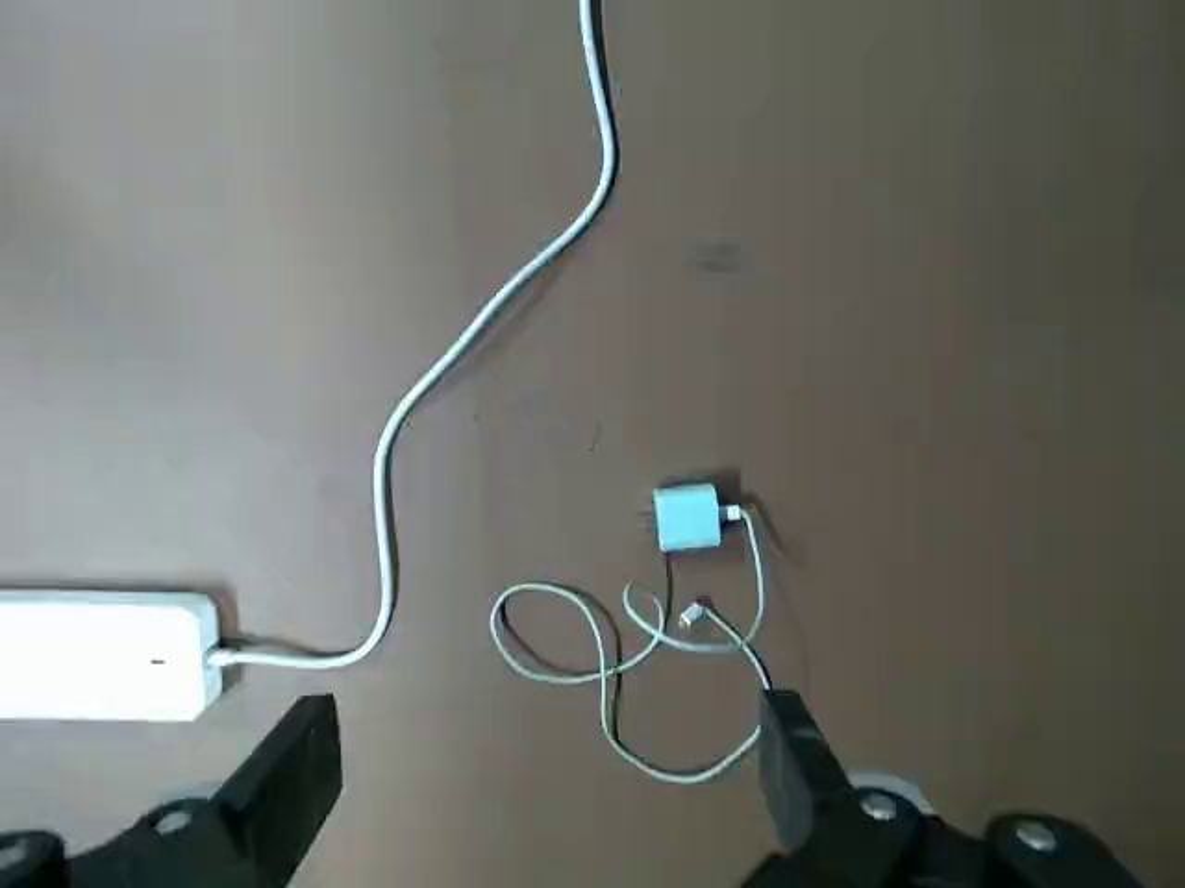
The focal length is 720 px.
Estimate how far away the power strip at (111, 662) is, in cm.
52.6
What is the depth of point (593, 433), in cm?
50.8
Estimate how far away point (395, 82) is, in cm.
46.5
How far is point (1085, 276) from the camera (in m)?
0.488
